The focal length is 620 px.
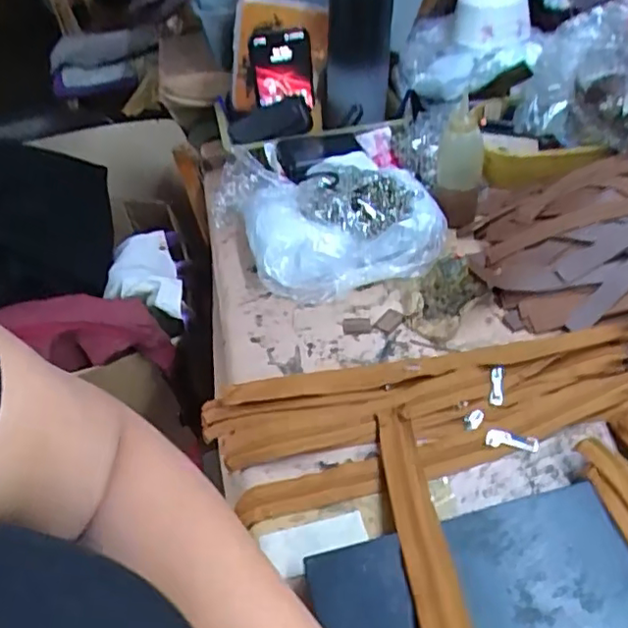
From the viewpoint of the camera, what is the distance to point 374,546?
41.4 cm

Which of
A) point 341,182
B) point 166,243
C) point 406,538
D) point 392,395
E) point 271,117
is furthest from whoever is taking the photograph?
point 166,243

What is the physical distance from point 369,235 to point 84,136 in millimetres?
656

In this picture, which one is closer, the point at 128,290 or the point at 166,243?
the point at 128,290

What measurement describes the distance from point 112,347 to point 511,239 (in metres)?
0.46

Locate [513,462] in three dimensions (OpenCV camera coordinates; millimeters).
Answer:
(157, 117, 482)

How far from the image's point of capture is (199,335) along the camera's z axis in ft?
2.44

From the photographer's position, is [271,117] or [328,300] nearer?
[328,300]

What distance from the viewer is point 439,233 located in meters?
0.66

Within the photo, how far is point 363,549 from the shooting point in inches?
16.32

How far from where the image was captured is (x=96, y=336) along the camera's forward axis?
0.73 metres

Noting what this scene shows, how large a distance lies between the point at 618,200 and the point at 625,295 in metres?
0.10

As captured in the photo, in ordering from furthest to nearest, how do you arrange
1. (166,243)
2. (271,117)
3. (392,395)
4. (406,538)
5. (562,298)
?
(166,243), (271,117), (562,298), (392,395), (406,538)

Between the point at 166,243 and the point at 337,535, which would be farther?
the point at 166,243

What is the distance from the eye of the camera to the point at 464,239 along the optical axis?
2.303ft

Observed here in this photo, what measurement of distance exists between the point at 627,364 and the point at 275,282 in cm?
33.8

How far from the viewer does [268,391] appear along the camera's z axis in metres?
0.54

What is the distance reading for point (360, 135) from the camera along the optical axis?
2.593 feet

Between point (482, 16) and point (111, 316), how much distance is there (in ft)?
1.99

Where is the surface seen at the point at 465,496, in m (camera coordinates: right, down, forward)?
(0.114, 0.137, 0.464)

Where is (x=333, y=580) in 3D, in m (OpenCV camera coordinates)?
(0.012, 0.174, 0.401)

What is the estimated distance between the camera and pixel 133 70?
1.36 metres

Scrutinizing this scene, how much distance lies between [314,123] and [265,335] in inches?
14.26
